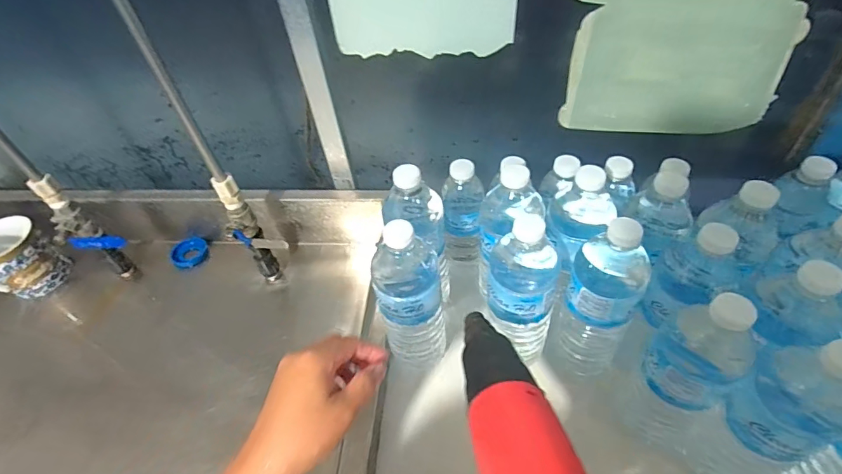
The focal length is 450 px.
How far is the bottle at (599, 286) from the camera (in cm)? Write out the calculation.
Edges: (629, 217), (576, 374)
Actual span: about 18.8 cm
Apparent span = sqrt((629 - 576)^2 + (374 - 217)^2) = 166 px
Distance = focal length * actual span / apparent span = 450 * 18.8 / 166 = 51.0 cm
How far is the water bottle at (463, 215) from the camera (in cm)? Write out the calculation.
Edges: (463, 158), (463, 261)
Actual span: about 14.6 cm
Apparent span = 261 - 158 = 103 px
Distance = focal length * actual span / apparent span = 450 * 14.6 / 103 = 63.8 cm
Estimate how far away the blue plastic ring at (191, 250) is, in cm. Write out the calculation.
Edges: (170, 253), (209, 253)
Actual span: about 6.4 cm
Apparent span = 209 - 170 = 39 px
Distance = focal length * actual span / apparent span = 450 * 6.4 / 39 = 73.8 cm
